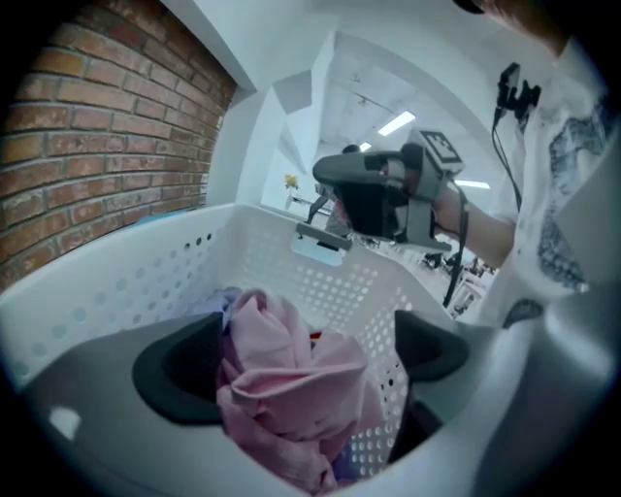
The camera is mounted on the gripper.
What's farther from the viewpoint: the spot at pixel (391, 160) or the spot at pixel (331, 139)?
spot at pixel (331, 139)
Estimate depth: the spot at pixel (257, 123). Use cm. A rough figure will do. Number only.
61
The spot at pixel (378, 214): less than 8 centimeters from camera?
no
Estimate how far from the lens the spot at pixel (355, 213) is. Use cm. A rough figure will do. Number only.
18
